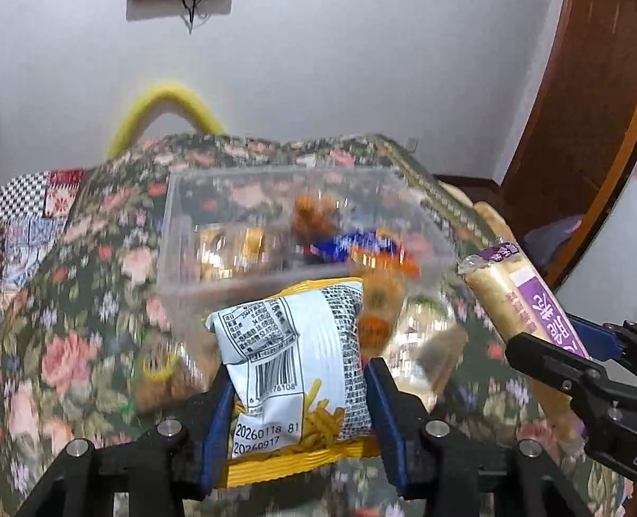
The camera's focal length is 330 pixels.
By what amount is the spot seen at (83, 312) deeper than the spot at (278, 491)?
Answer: 7.9 cm more distance.
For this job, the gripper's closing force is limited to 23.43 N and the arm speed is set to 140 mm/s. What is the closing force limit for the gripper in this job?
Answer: The gripper's closing force is limited to 23.43 N.
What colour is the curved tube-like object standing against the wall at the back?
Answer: The curved object at the back is yellow.
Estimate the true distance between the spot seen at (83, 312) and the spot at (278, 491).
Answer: roughly 24.3 cm
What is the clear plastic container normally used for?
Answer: It is normally used for storing and carrying things such as food.
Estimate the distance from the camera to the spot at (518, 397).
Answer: 24.8 cm.
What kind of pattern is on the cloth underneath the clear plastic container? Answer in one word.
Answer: Floral
